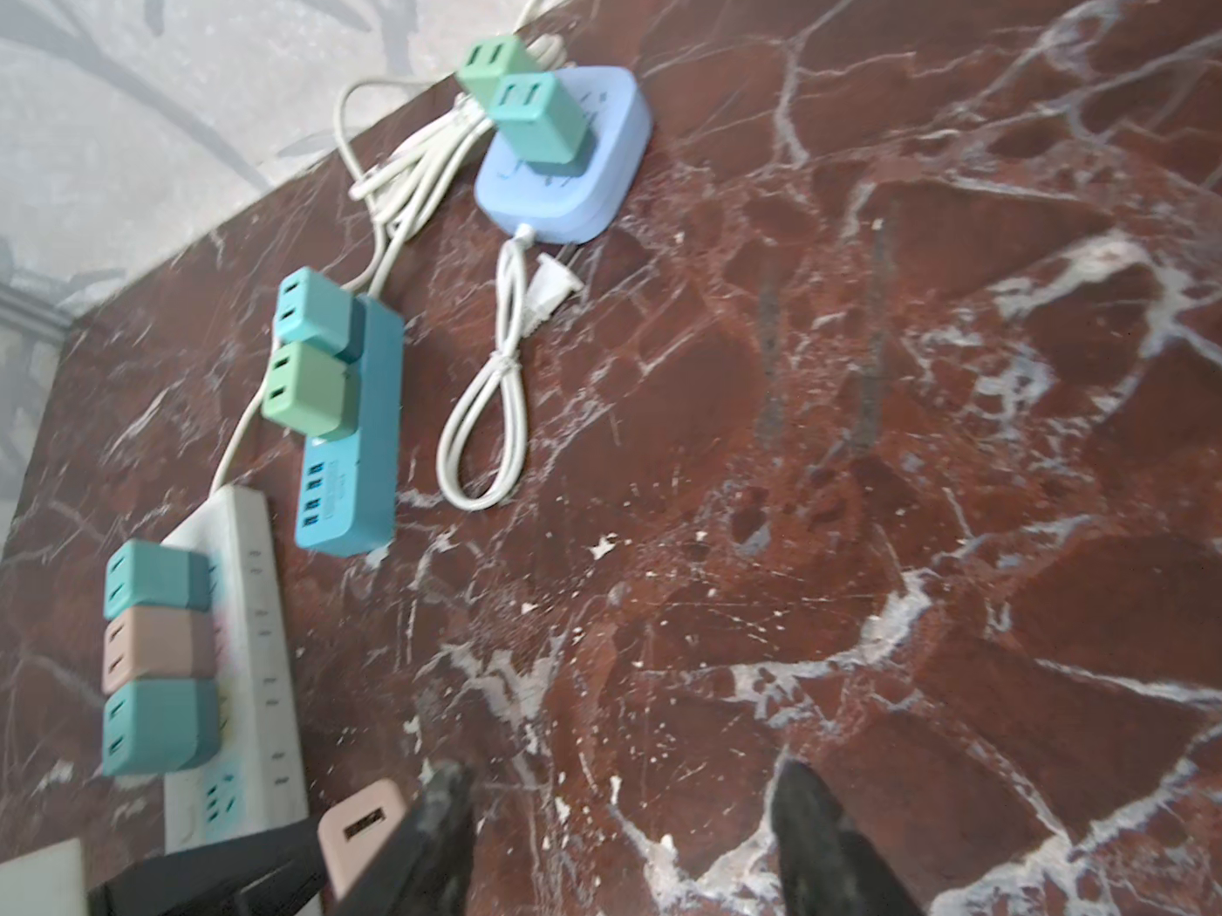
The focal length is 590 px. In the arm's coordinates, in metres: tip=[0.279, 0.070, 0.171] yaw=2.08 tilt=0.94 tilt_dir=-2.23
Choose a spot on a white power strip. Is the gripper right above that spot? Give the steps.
White power strip: pixel (240, 794)
Going straight down, the gripper lands at: (809, 733)
Offset right in the picture: about -0.297 m
Offset up in the picture: about -0.031 m
Picture right, in the arm's axes = (cos(yaw), sin(yaw)) = (cos(2.08), sin(2.08)) = (-0.487, 0.873)
Picture up, in the arm's axes = (-sin(yaw), cos(yaw)) = (-0.873, -0.487)
Move = offset right * picture right + offset up * picture up = -0.297 * (-0.487, 0.873) + (-0.031) * (-0.873, -0.487) = (0.172, -0.244) m
Target = tip + move = (0.279, 0.070) + (0.172, -0.244) = (0.451, -0.174) m
Distance to move = sqrt(0.172^2 + (-0.244)^2) = 0.299 m
Lined up (within 0.02 m)? 0.299 >= 0.02, so no
